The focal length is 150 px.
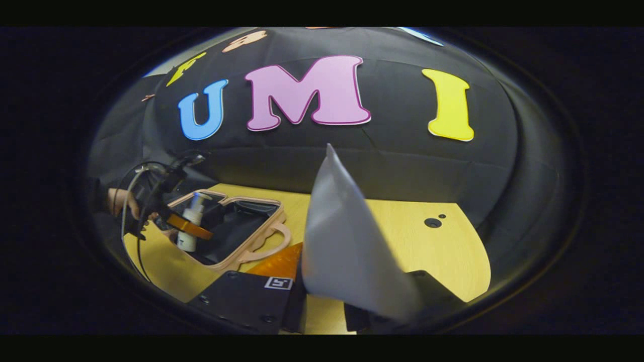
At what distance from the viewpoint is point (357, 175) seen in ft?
1.48

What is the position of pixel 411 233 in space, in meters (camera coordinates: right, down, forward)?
(0.227, 0.117, 0.325)

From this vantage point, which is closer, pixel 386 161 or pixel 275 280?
pixel 275 280

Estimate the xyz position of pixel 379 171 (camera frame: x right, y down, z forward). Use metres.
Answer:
(0.166, -0.072, 0.423)

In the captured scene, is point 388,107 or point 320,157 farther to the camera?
point 320,157

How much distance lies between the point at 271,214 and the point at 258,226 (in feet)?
0.18

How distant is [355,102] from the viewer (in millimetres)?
309

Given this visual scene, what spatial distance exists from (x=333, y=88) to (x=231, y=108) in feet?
1.21

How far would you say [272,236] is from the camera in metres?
0.36

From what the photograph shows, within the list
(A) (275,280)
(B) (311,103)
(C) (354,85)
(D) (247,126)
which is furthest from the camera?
(D) (247,126)

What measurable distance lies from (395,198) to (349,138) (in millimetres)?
267

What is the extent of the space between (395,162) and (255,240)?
0.43 metres

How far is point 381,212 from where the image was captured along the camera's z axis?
1.401 feet

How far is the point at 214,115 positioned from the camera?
394mm

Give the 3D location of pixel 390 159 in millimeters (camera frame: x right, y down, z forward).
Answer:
(191, -108, 387)

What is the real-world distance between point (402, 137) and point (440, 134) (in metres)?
0.13

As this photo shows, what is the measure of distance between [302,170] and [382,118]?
307 millimetres

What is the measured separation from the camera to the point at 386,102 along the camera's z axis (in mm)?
287

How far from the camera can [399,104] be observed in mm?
277

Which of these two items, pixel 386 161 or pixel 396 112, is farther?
pixel 386 161

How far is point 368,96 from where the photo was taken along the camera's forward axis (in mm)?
288

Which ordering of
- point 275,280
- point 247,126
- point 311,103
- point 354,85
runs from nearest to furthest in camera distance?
point 275,280 < point 354,85 < point 311,103 < point 247,126

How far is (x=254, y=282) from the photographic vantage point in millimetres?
60
